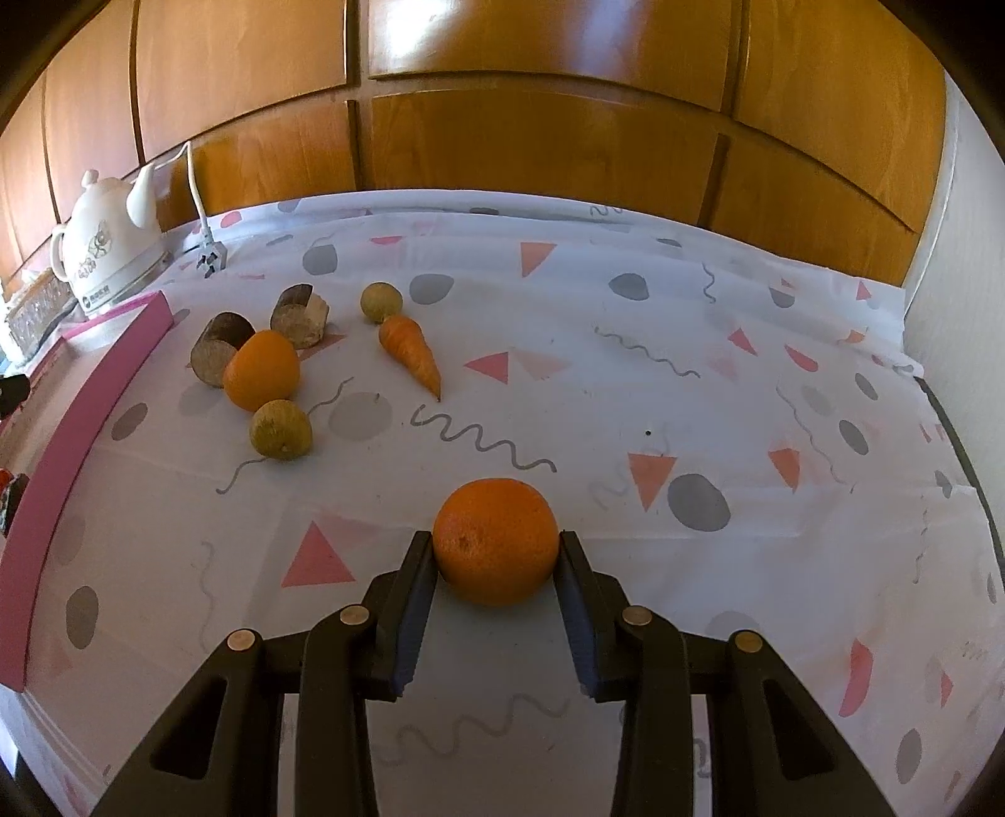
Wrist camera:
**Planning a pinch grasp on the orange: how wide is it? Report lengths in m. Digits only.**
0.036

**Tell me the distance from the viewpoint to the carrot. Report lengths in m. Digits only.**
0.184

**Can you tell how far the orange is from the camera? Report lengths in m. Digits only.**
0.103

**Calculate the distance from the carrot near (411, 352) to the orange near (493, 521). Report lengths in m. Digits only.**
0.112

